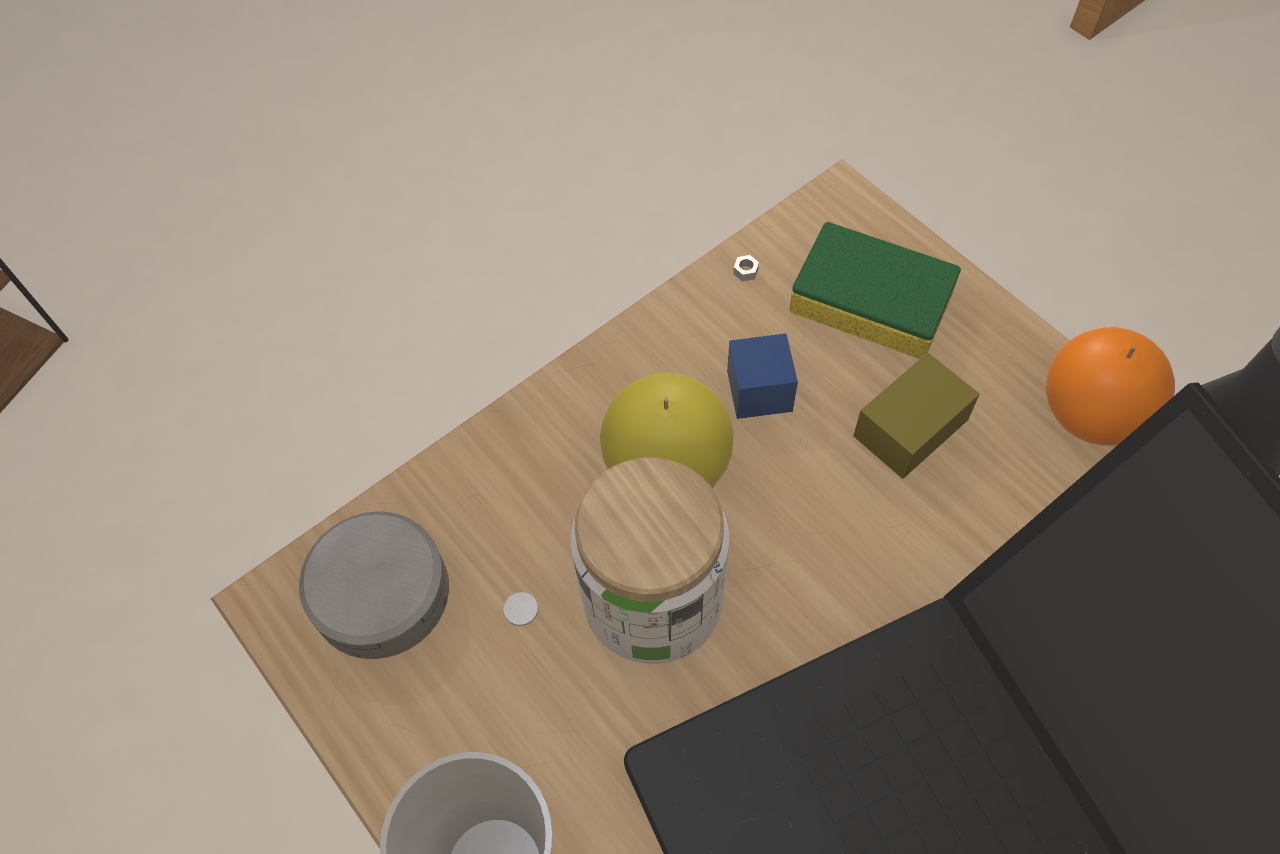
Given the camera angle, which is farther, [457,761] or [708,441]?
[708,441]

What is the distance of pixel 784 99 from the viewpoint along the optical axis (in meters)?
2.168

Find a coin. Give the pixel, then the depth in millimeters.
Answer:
(520, 609), 687 millimeters

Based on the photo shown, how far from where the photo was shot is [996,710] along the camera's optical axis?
2.094 feet

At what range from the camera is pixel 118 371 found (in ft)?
6.244

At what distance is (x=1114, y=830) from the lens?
1.953 ft

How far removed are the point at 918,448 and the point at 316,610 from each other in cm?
37.7

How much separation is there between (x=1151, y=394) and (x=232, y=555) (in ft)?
4.673

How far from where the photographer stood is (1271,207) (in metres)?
2.002

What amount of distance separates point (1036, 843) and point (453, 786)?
0.312 m

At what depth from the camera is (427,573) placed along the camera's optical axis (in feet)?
2.182

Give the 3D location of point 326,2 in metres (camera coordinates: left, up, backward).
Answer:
(0.655, 0.887, -2.344)

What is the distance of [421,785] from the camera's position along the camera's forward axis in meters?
0.552

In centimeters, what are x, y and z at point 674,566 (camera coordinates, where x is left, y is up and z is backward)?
(-1.8, -7.2, -57.9)

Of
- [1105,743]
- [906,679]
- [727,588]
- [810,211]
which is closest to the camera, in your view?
[1105,743]

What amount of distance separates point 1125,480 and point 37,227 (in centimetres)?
205.7

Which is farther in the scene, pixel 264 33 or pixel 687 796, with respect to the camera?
pixel 264 33

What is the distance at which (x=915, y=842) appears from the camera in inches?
23.77

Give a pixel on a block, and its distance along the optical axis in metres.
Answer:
[761,376], 0.722 metres
